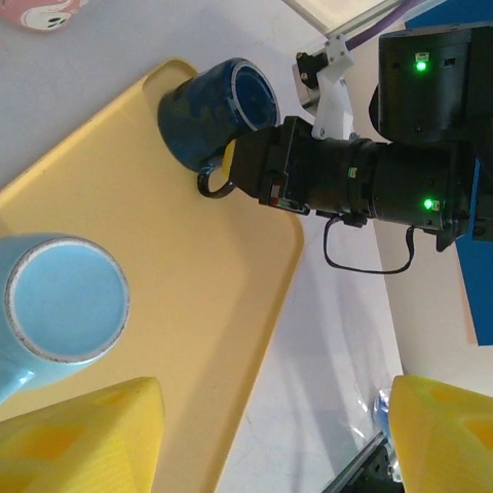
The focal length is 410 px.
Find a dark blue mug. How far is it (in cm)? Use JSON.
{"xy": [226, 103], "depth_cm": 34.0}
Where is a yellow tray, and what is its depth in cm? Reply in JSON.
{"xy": [209, 264], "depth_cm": 39.6}
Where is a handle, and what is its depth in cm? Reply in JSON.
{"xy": [5, 379], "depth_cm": 16.5}
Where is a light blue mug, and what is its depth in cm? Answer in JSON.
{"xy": [35, 305], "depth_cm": 16.8}
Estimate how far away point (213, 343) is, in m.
0.379
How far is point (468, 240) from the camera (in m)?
0.723
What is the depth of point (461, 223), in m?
0.264
